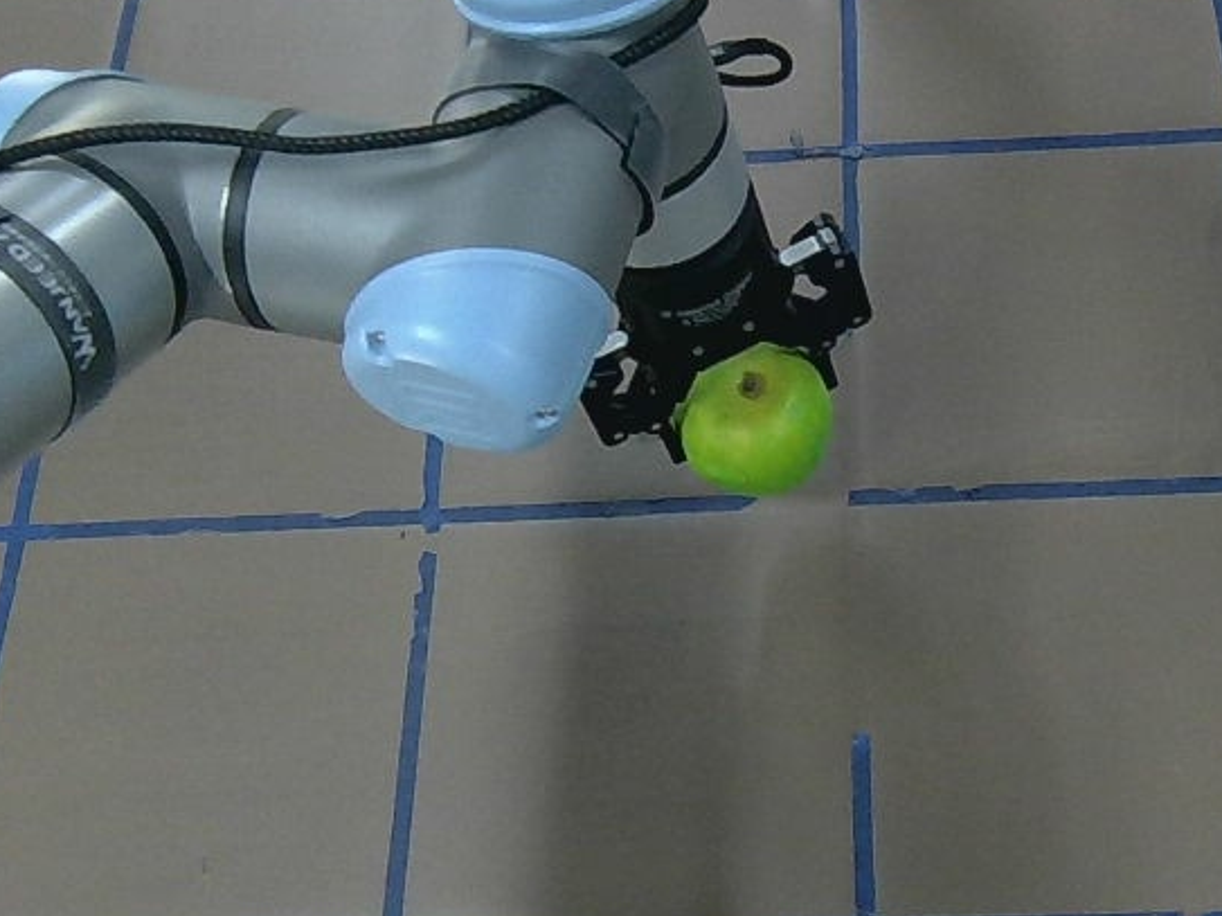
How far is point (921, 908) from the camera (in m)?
0.790
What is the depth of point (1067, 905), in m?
0.786
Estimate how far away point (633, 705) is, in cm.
83.8
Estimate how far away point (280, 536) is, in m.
0.897
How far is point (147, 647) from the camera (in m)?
0.869
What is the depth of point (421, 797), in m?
0.828
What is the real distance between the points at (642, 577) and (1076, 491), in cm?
24.7
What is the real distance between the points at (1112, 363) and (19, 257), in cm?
61.1
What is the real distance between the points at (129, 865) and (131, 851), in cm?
0.8
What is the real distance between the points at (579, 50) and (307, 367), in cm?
49.2
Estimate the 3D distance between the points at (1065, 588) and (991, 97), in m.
0.333
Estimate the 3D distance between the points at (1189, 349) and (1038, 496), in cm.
13.0
